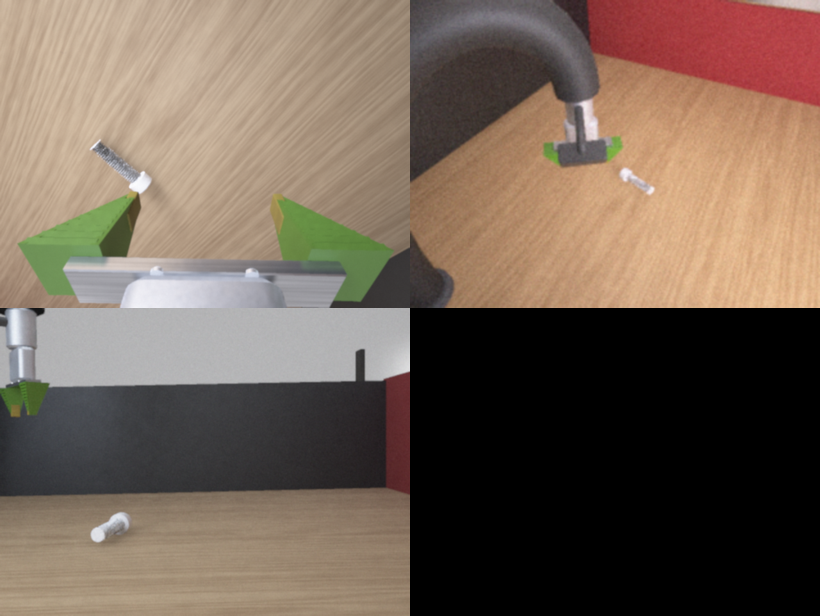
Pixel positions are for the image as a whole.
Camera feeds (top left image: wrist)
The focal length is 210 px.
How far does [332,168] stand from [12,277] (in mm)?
663

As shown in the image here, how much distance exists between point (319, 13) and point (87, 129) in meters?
0.32

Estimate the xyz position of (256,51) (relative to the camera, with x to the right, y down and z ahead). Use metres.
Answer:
(0.060, -0.119, 0.251)

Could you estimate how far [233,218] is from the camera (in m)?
0.38

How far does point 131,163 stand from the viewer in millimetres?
323

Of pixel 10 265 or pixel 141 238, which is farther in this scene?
pixel 10 265

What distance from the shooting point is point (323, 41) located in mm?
245

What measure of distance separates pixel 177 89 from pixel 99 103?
10.6 cm

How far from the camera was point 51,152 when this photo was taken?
1.032 feet

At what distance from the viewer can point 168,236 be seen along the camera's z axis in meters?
0.40

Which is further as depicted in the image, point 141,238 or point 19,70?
point 141,238

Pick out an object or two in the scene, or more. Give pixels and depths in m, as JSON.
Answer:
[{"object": "bolt", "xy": [123, 168], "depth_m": 0.302}]

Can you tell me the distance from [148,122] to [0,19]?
19.1 centimetres

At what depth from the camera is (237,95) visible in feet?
0.90

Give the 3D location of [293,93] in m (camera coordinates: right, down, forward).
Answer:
(0.112, -0.077, 0.273)

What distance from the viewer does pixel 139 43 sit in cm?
24.7

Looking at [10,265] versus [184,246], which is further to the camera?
[10,265]

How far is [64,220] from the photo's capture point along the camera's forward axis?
37.8 cm
